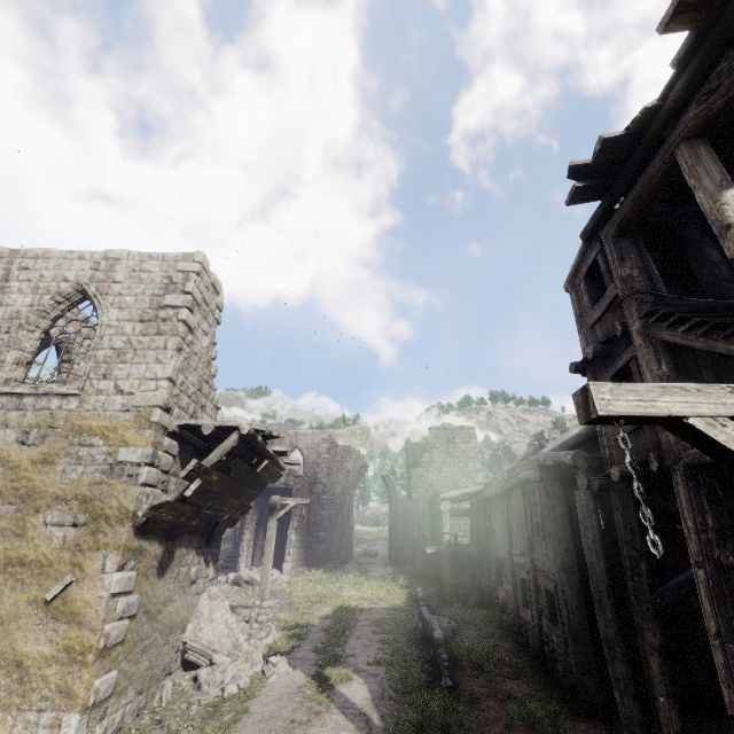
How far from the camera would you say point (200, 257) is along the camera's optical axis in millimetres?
10680

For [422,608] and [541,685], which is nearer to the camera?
[541,685]

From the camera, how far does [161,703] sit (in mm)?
8609

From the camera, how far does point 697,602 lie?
910 cm

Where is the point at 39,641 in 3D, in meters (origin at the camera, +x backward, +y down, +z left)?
(-6.70, 5.02, 5.98)

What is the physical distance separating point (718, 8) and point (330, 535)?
104ft

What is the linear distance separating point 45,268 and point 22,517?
6853 mm

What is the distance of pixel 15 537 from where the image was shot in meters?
7.44

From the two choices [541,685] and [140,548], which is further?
[541,685]

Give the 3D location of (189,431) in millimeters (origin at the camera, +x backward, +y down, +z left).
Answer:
(-9883, 1745, 4772)

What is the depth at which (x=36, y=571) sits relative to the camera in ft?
23.6

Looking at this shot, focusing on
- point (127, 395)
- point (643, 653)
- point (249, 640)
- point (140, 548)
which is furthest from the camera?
point (249, 640)

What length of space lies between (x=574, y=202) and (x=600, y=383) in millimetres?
7612

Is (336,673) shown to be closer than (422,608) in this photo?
Yes

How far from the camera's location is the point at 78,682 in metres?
6.46

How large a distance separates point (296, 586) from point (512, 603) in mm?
11667

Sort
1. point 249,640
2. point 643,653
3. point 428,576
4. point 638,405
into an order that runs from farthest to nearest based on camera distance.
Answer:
point 428,576 → point 249,640 → point 643,653 → point 638,405

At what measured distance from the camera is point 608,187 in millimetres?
7719

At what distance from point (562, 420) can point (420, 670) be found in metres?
61.0

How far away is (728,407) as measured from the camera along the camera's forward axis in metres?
1.99

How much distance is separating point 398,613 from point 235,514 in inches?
354

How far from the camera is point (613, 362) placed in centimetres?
829

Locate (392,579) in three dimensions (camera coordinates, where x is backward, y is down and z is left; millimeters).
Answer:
(-22109, 12817, -1555)
